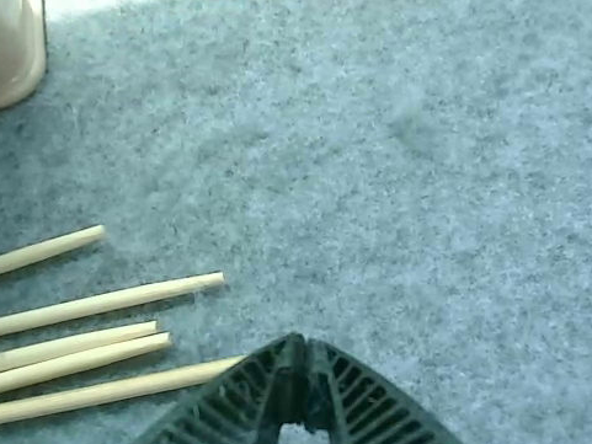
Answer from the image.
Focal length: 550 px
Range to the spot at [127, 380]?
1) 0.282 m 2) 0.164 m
2)
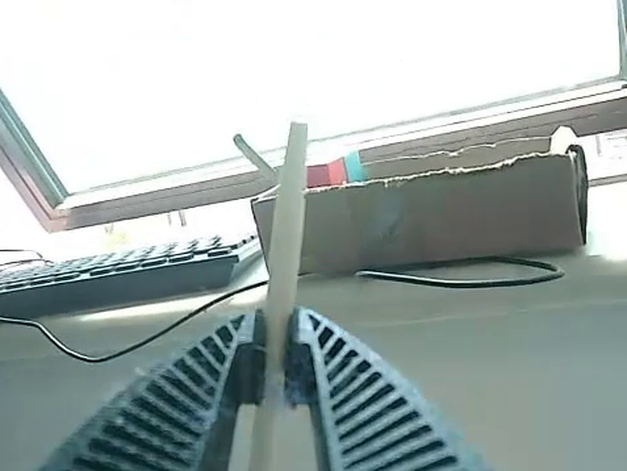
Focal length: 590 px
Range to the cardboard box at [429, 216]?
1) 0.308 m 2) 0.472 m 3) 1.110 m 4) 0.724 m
1)
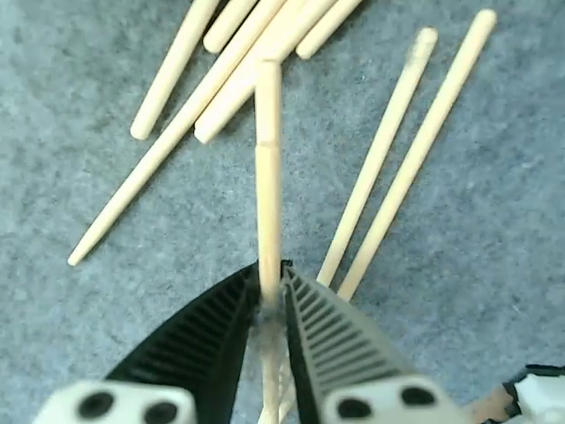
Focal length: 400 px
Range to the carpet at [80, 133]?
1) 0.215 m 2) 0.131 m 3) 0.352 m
2)
